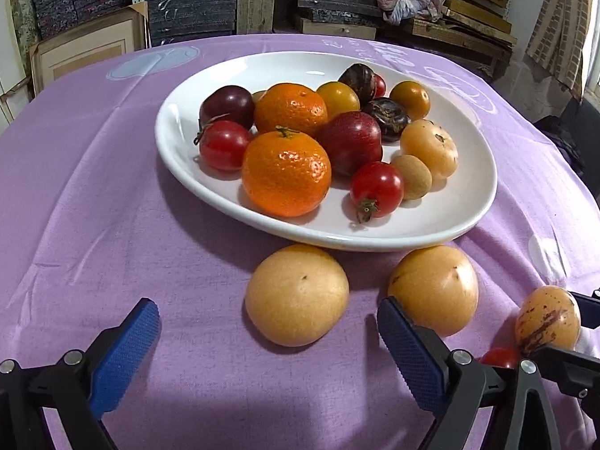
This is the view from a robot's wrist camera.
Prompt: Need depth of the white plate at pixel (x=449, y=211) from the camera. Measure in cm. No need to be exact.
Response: It's 14 centimeters away.

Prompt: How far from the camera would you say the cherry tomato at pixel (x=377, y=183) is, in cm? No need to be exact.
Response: Roughly 13 centimeters.

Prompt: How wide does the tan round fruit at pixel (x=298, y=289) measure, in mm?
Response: My estimate is 44 millimeters.

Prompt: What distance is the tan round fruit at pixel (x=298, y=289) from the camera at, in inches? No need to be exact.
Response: Somewhere near 4 inches.

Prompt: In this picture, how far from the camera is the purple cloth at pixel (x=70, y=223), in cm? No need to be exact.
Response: Roughly 16 centimeters.

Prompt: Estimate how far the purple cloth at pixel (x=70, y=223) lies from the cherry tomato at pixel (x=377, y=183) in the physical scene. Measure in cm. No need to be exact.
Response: About 20 centimeters, straight-line.

